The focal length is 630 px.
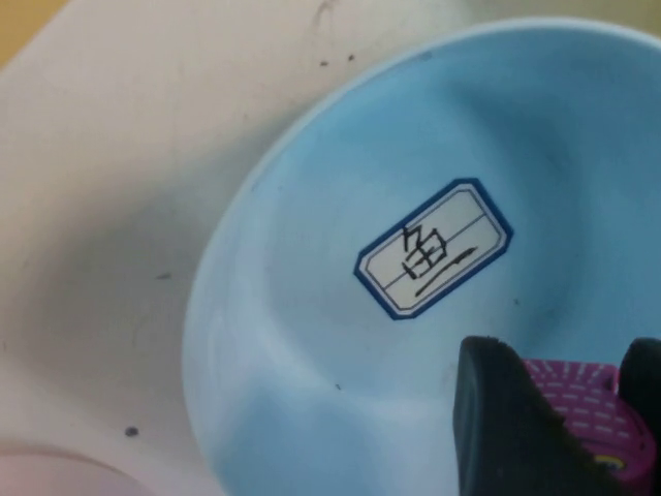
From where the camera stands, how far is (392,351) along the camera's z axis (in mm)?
167

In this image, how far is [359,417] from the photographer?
16.9 cm

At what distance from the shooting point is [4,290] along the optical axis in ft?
0.501

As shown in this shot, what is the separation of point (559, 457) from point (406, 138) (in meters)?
0.089

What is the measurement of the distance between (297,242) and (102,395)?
0.067 m

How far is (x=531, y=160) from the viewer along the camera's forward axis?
0.145 meters

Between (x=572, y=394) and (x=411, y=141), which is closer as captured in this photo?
(x=572, y=394)

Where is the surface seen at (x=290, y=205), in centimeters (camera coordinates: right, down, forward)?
(-1.0, -1.2, 14.8)

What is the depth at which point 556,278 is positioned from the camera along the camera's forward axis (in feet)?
0.518

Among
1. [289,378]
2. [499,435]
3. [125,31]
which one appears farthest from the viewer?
[289,378]

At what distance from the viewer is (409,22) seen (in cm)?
13.8

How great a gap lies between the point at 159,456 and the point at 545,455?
0.130 m

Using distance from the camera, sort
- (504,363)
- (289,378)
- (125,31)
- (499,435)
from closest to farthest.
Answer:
(499,435) → (504,363) → (125,31) → (289,378)

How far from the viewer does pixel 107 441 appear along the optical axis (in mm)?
171

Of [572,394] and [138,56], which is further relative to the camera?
[138,56]

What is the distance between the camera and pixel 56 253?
0.495 ft

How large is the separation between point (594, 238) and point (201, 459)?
0.393ft

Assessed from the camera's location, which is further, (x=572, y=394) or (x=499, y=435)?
(x=572, y=394)

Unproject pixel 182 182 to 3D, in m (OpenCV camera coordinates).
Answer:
(-0.035, -0.017, 0.147)

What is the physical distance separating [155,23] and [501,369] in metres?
0.099

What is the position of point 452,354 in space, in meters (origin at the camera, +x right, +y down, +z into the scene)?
(0.032, 0.027, 0.169)

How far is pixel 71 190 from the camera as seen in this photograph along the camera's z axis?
0.146 meters
